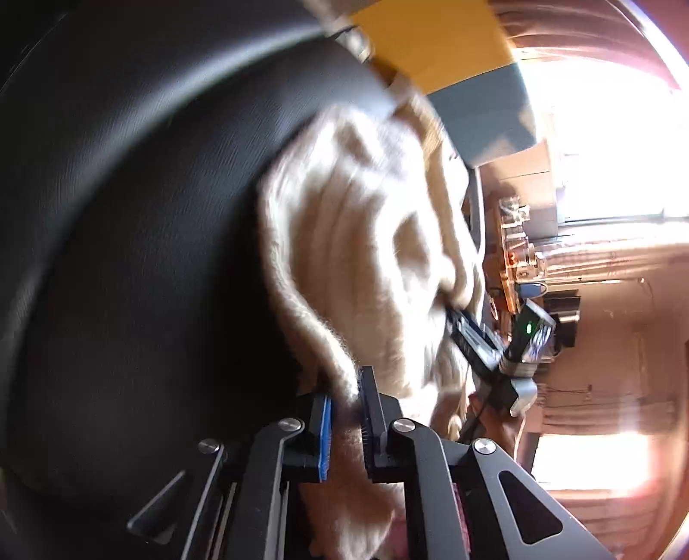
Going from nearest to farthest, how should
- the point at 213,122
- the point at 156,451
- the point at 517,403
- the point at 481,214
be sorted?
the point at 156,451
the point at 213,122
the point at 517,403
the point at 481,214

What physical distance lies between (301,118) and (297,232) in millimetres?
125

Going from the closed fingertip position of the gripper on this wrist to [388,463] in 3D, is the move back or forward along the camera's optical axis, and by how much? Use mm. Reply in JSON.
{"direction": "back", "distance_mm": 61}

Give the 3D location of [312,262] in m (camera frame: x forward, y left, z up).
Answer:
(0.161, 0.019, 0.024)

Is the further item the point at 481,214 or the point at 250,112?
the point at 481,214

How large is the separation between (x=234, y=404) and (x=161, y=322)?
0.064 m

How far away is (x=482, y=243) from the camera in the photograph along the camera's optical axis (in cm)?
78.6

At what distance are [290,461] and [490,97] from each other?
1094 mm

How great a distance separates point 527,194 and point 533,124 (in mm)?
627

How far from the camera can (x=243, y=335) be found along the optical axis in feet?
0.492

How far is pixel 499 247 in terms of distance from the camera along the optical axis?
110.4cm

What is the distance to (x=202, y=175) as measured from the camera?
0.432 feet

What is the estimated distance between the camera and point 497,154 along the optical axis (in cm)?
82.9

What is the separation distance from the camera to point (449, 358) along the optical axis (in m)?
0.305

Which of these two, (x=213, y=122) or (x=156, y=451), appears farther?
(x=213, y=122)

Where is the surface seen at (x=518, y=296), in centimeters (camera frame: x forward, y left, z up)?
(166.5, -129.3, 3.7)

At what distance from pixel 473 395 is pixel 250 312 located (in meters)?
0.286

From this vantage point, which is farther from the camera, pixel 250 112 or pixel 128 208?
pixel 250 112

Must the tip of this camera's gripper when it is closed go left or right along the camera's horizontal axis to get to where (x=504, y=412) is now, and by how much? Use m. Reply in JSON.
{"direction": "right", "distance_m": 0.185}

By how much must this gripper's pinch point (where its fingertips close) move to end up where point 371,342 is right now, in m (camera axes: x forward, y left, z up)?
(0.021, -0.016, 0.011)

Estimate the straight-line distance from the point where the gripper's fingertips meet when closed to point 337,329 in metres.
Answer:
0.030

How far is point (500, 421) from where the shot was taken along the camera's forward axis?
254 millimetres

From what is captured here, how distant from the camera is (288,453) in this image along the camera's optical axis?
72mm

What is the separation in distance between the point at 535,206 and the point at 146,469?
72.60 inches

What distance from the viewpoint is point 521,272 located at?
141.2 cm

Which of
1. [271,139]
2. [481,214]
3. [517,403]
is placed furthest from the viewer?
[481,214]

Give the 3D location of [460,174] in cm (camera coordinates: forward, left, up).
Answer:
(79.0, -40.5, 44.2)
